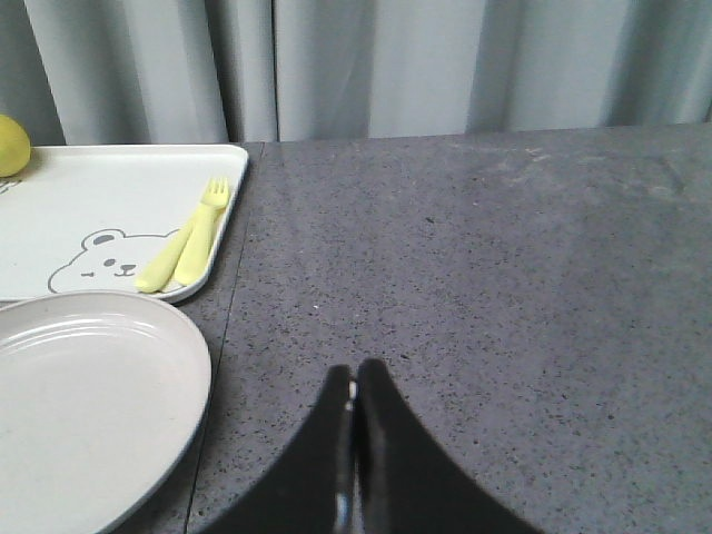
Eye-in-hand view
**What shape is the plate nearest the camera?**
Round

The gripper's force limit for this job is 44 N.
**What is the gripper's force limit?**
44 N

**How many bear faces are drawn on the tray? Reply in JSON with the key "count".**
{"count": 1}

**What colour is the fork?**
Pale yellow

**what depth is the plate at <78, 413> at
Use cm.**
33.3 centimeters.

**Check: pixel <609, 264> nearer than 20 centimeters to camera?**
Nope.

